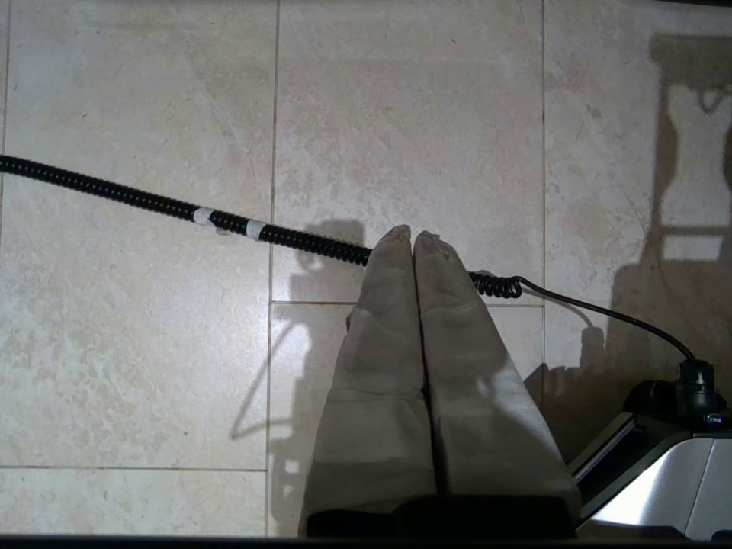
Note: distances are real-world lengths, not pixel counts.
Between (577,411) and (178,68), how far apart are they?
0.636 meters

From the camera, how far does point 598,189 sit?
61.3 cm

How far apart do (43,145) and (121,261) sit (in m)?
0.170

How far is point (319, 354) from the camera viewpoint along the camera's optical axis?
604 millimetres

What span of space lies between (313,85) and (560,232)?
0.350 metres

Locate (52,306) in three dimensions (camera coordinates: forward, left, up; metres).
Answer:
(0.605, 0.379, -0.039)

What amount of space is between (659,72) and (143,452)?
78.5 cm

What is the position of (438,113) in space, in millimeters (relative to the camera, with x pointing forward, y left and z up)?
(617, -89, 197)

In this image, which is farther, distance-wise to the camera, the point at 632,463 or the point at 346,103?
the point at 346,103

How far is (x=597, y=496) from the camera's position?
0.370m

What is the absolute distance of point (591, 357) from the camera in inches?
23.75

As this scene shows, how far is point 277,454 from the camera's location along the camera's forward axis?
23.71 inches

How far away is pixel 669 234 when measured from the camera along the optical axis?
2.002 ft

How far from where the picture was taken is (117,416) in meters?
0.604

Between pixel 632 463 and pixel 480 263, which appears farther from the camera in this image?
pixel 480 263

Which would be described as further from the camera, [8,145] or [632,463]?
[8,145]

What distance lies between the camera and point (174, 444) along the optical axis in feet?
1.978

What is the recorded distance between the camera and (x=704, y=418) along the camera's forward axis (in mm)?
379

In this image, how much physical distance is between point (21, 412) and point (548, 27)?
800mm

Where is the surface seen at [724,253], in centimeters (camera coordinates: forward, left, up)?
(60.9, -43.7, 2.6)

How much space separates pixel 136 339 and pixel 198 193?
7.53 inches
